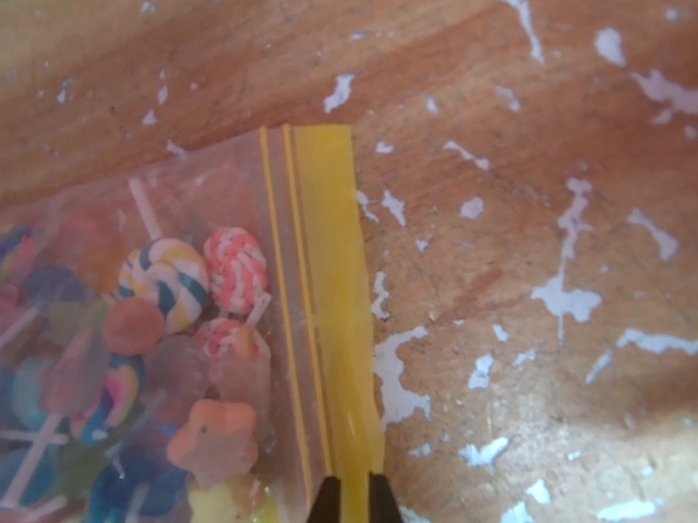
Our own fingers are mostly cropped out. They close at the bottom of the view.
Is the candies at 164,284 right of the gripper or left of it?
left

Project the fingertip-to-candies at 164,284 vector onto the approach axis: how long is it? Answer in millimeters. No need to be exact. Leave out the unit.
31

Gripper-frame vertical error to the candies at 164,284? Answer in millimeters. No need to be exact. Leave out the unit. Use signs: + is up.
43

